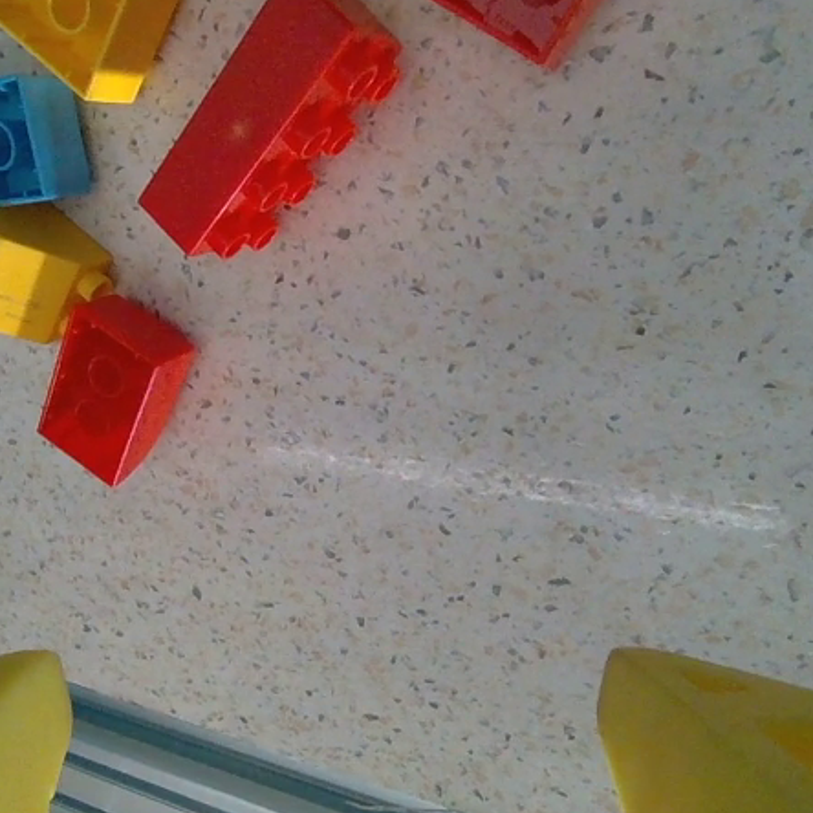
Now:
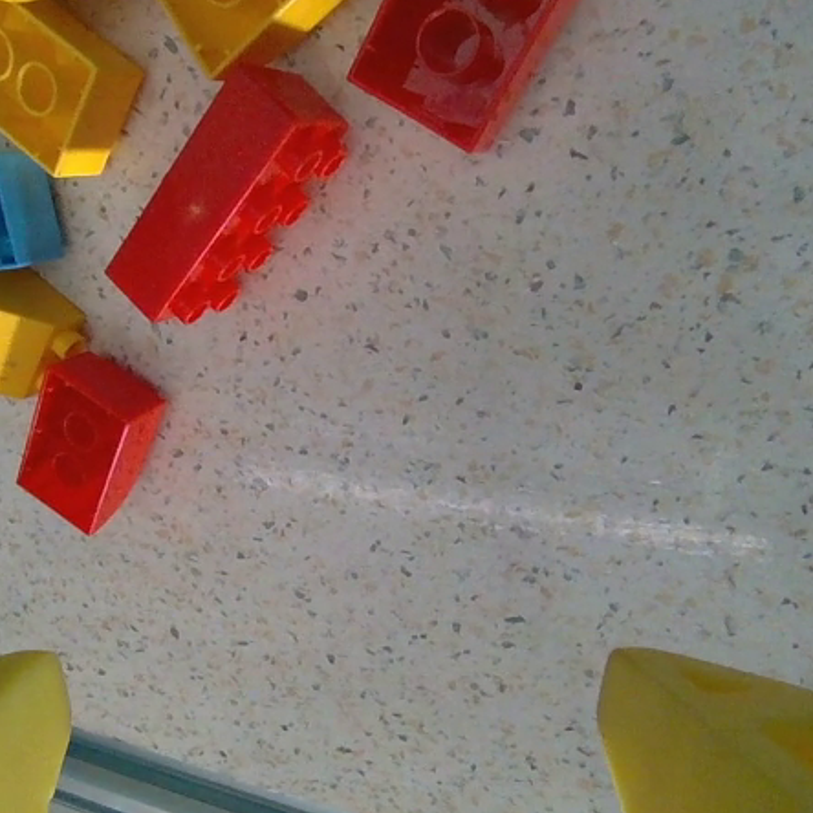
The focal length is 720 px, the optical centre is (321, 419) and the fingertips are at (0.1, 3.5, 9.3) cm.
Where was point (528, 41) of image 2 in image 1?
out of view
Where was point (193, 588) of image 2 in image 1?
[217, 547]
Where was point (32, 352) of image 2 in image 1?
[56, 293]
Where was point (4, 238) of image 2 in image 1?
[30, 169]
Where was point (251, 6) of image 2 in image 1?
out of view
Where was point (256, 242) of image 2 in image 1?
[300, 172]
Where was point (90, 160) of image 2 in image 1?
[123, 85]
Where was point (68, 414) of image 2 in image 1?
[93, 358]
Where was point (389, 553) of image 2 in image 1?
[427, 511]
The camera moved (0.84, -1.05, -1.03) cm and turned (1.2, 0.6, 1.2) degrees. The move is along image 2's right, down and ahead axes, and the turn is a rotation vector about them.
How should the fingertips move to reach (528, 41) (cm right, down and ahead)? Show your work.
Same point in image 1: out of view, so can't triangulate
Estimated depth: about 13.7 cm
Right of the camera = (x - centre x) * depth / focal length = (528 - 321) * 13.7 / 720 = 3.9 cm
Down from the camera = (y - centre y) * depth / focal length = (41 - 419) * 13.7 / 720 = -7.2 cm
Offset = (right, down, depth) - fingertips = (3.9, -7.2, 13.7) - (0.1, 3.5, 9.3) = (3.8, -10.7, 4.4) cm
Is that point where the fingertips would close? no
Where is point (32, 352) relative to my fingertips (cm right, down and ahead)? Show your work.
Same point in image 1: (56, 293)
Lens distortion: small
With the camera's turn undone = (56, 293) rotated by (-1.2, -0.6, -1.2) degrees = (46, 314)
Disparity in y = 314 - 352 = -38 px
Pixels from centre = 314 - 419 = -105 px
Depth = (focal length * move down - pixels from centre * move ahead) / disparity = (720 * (-1.05) - (-105) * (-1.03)) / (-38) = (-756 - 108.15) / (-38) = -864.15 / (-38) = 22.7 cm
Right of the camera = (x - centre x) * depth / focal length = (32 - 321) * 22.7 / 720 = -9.1 cm
Down from the camera = (y - centre y) * depth / focal length = (352 - 419) * 22.7 / 720 = -2.1 cm
Offset = (right, down, depth) - fingertips = (-9.1, -2.1, 22.7) - (0.1, 3.5, 9.3) = (-9.2, -5.6, 13.4) cm
Is that point where the fingertips would close? no
